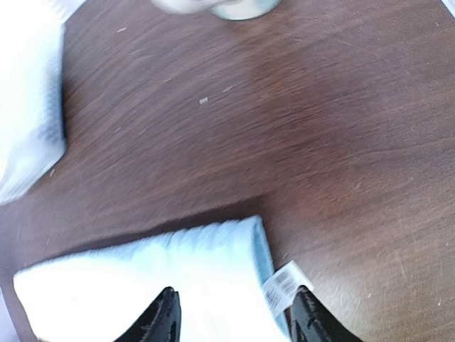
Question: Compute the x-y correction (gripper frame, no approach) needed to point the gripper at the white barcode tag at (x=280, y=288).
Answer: right 3.6 centimeters, then down 6.3 centimeters

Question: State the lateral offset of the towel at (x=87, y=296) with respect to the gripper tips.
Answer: left 18.3 centimeters

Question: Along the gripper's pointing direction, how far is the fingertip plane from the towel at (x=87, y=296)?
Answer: 9.1 centimeters

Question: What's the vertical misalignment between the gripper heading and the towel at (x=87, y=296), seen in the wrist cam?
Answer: down 15.4 centimeters

